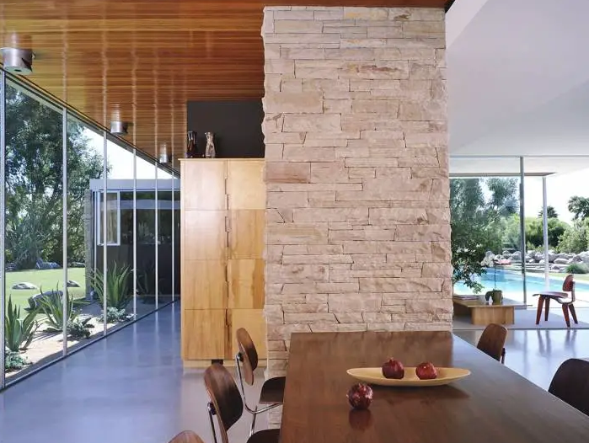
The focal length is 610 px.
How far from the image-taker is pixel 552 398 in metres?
1.94

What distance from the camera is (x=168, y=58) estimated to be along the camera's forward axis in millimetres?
5468

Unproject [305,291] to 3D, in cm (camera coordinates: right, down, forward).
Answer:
(8, 48, 411)

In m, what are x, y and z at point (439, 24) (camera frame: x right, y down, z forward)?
(1.00, -1.35, 4.22)

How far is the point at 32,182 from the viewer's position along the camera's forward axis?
20.1 feet

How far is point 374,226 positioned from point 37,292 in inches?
149

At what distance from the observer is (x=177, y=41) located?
5035mm

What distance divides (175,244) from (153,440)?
22.7ft

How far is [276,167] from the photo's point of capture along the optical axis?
4.15 m

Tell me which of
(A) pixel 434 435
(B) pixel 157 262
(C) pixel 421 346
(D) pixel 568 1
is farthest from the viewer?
(B) pixel 157 262

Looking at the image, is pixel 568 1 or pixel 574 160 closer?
pixel 568 1

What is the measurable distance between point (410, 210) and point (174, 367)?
3.44 metres

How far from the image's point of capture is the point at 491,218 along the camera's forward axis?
9.64 m

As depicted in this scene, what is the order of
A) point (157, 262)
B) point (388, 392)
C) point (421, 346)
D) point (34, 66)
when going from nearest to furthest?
1. point (388, 392)
2. point (421, 346)
3. point (34, 66)
4. point (157, 262)

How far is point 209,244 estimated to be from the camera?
642 cm

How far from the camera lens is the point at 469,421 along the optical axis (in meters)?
1.70

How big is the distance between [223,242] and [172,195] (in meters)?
4.38

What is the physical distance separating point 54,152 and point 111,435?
3700mm

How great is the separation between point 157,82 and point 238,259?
1934 mm

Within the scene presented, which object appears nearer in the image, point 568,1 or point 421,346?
point 421,346

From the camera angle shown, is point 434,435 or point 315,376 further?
point 315,376

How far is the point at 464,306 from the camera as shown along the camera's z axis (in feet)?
31.3

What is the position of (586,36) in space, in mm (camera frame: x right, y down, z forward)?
(2166, -1372, 4443)
